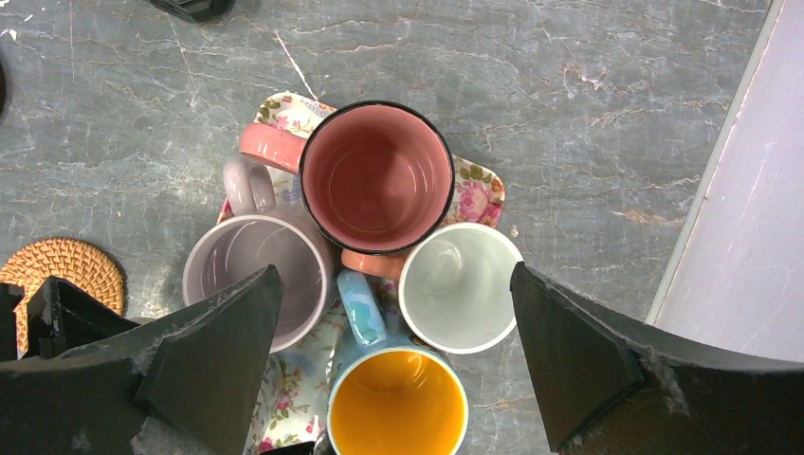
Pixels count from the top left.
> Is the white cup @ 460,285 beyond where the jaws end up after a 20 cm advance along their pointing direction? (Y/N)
N
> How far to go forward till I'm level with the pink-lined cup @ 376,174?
Something like 16.9 cm.
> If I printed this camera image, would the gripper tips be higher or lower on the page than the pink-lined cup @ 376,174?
In the camera image, the gripper tips appear lower than the pink-lined cup @ 376,174.
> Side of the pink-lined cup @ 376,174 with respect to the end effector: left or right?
Left.
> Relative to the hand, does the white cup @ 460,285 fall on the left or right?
It's right for the white cup @ 460,285.
